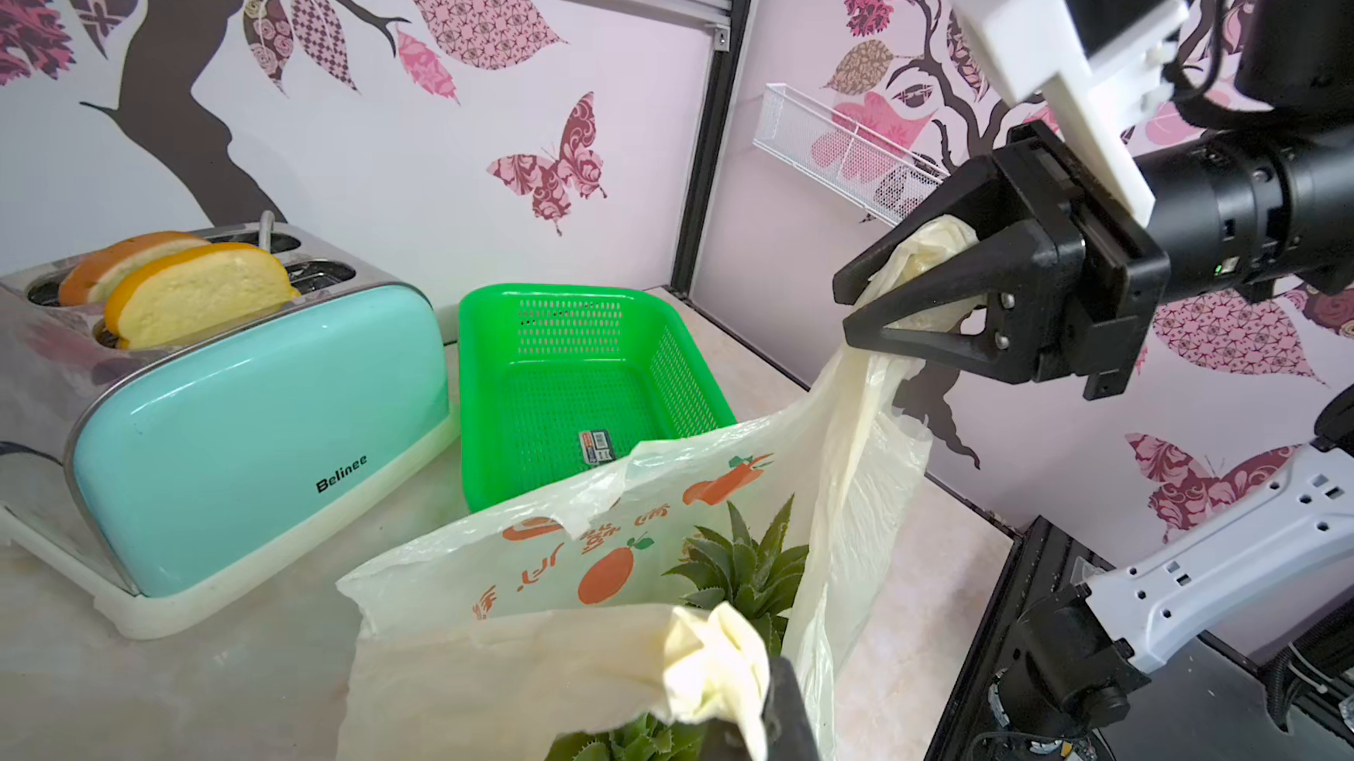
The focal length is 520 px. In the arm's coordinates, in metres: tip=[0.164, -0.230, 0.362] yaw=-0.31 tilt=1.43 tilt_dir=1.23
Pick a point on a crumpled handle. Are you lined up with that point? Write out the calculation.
Crumpled handle: at (716, 660)
Spot straight below the gripper: (750, 692)
Error right in the image ≈ -0.010 m
Error up in the image ≈ -0.006 m, ignoring height (the point only appears above the landing spot because of the viewpoint)
Image right, in the arm's axes = (cos(yaw), sin(yaw)) = (cos(-0.31), sin(-0.31)) = (0.952, -0.305)
Image up, in the arm's axes = (-sin(yaw), cos(yaw)) = (0.305, 0.952)
Move = error right × image right + error up × image up = -0.010 × (0.952, -0.305) + (-0.006) × (0.305, 0.952) = (-0.011, -0.003) m
New position = tip + move = (0.164, -0.230) + (-0.011, -0.003) = (0.153, -0.233) m
Length of the move = √((-0.011)² + (-0.003)²) = 0.011 m
Lined up (within 0.02 m)? 0.011 < 0.02, so yes
